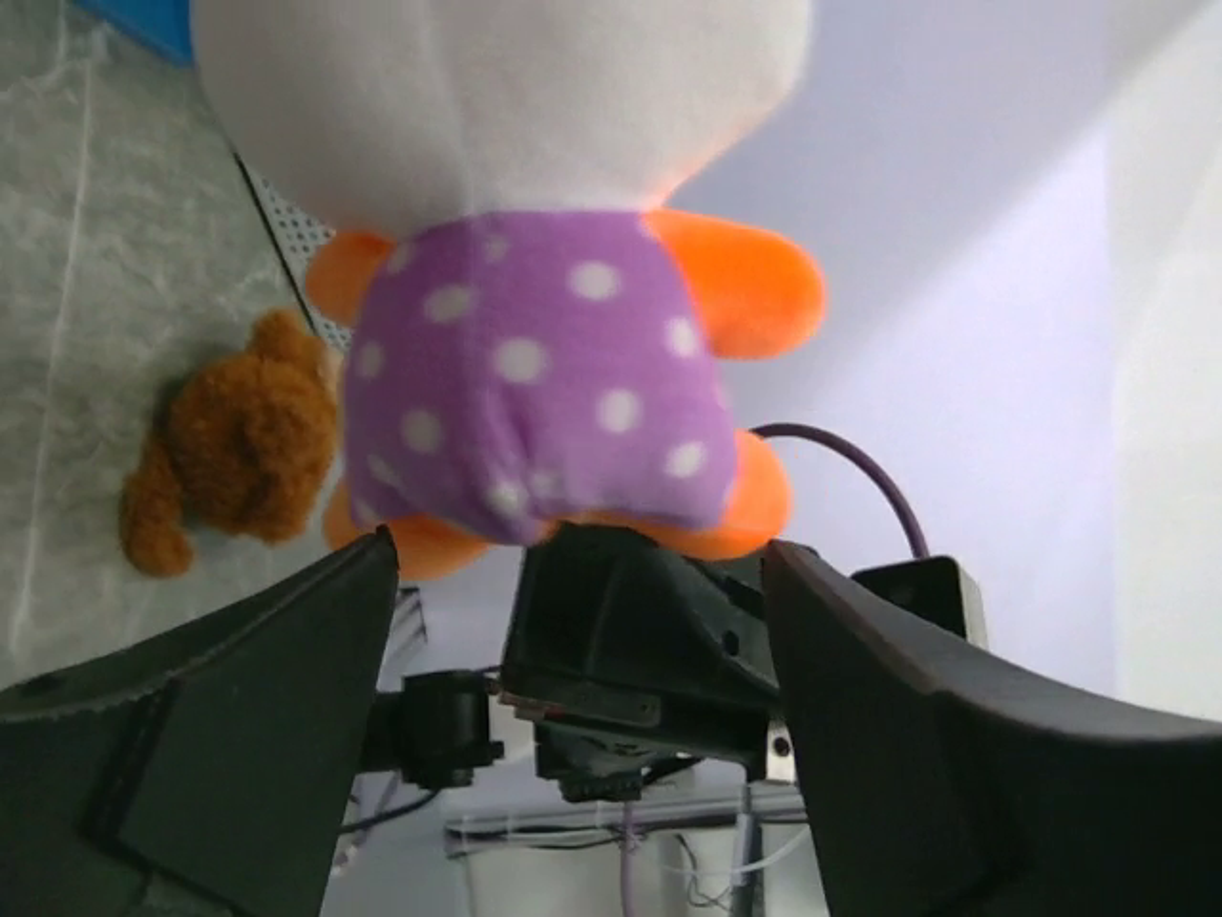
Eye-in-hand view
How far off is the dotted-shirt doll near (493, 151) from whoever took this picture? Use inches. The dotted-shirt doll near (493, 151) sits about 4.9 in away.
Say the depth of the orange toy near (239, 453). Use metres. About 0.429 m.
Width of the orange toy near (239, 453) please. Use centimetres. Probably around 9.9 cm.
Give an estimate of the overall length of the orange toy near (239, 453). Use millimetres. Estimated 167 mm.
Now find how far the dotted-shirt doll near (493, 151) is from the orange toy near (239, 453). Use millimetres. About 365 mm.
